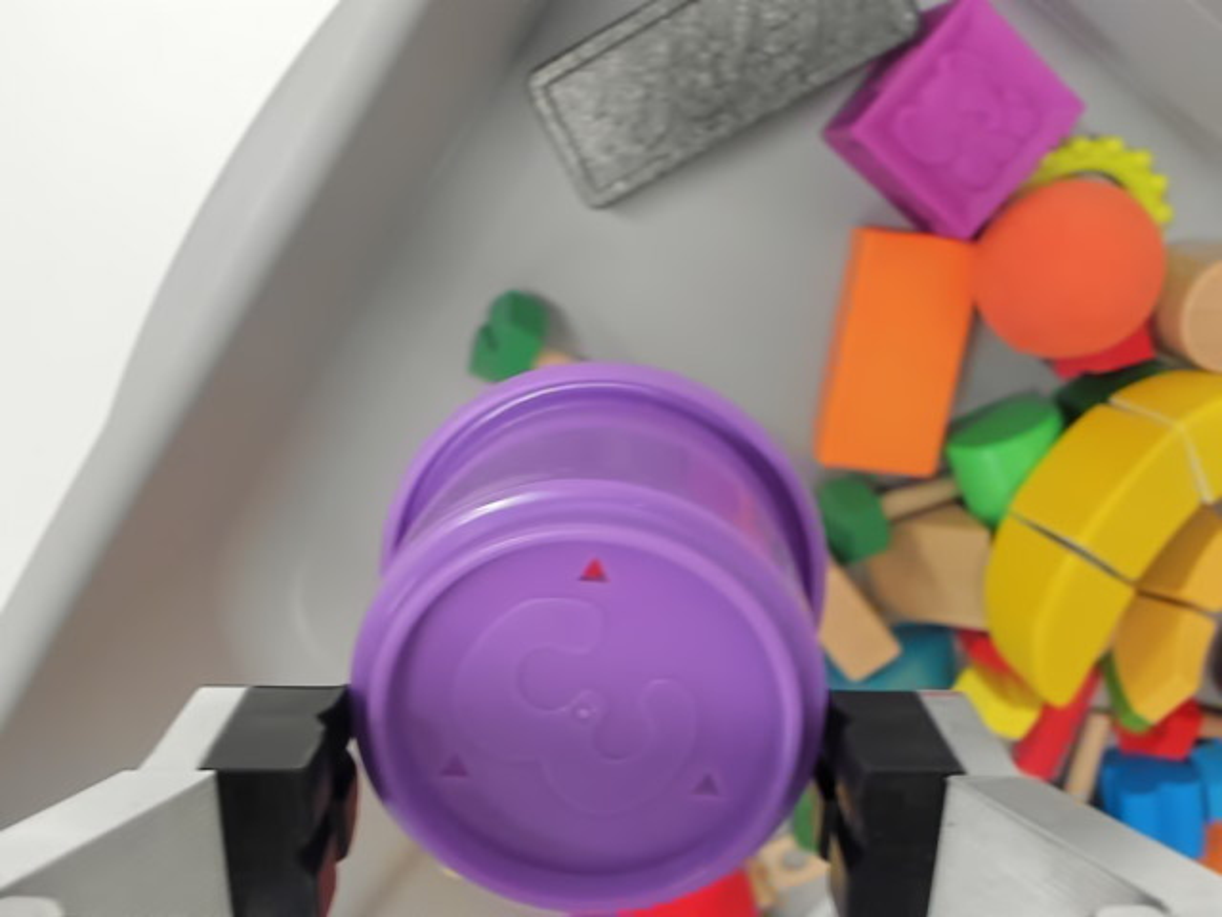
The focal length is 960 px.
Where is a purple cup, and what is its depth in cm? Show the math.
Position in the image: (592, 692)
Edge pixels: (382, 584), (825, 695)
Apparent size = √((825 - 382)² + (695 - 584)²) = 457 px
True size ≈ 5.0 cm
Depth = focal length · true size / apparent size = 960 · 5.0 / 457 = 10.5 cm
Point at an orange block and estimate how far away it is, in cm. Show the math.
Position in the image: (905, 304)
Edge pixels: (873, 470), (920, 236)
Apparent size = √((920 - 873)² + (470 - 236)²) = 239 px
True size ≈ 9.0 cm
Depth = focal length · true size / apparent size = 960 · 9.0 / 239 = 36.2 cm
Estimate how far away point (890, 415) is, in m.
0.375
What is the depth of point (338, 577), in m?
0.411
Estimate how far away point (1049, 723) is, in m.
0.420
